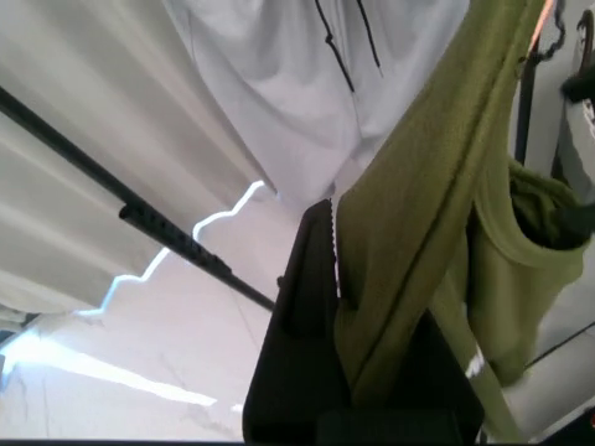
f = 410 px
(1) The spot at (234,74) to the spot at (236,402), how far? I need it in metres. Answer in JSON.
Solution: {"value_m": 0.912}
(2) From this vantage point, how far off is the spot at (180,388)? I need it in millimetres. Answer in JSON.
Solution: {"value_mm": 1248}
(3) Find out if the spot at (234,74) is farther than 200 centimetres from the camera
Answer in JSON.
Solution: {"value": false}
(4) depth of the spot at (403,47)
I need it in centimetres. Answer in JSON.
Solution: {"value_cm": 49.5}
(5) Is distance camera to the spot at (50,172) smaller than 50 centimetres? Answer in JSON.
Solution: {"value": false}
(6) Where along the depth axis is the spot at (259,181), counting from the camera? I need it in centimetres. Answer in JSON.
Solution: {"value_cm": 149.5}
